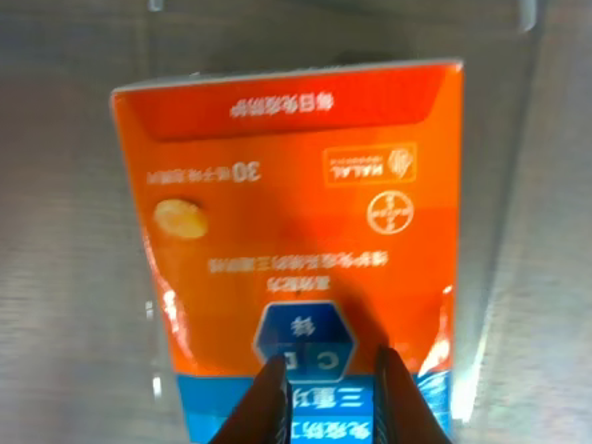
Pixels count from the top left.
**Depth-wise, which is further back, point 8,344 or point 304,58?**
Point 8,344

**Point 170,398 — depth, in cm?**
16.4 centimetres

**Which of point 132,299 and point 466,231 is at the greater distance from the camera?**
Point 132,299

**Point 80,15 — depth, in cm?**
12.6 centimetres

